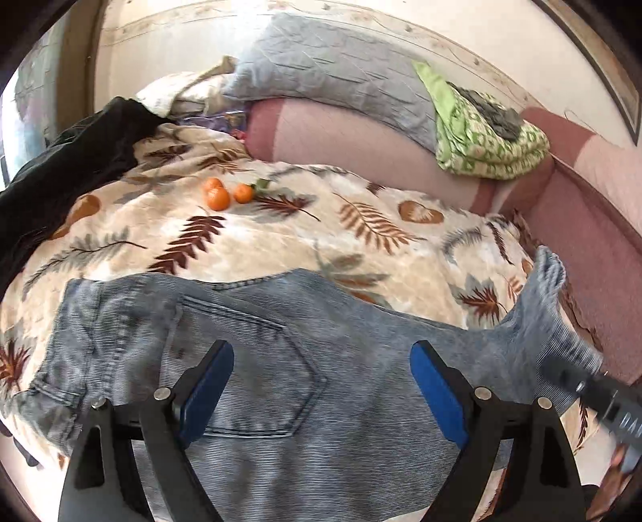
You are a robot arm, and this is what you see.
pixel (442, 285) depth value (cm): 33.4
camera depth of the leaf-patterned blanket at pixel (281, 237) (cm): 34.6
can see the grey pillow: yes
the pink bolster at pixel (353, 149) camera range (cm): 58.8
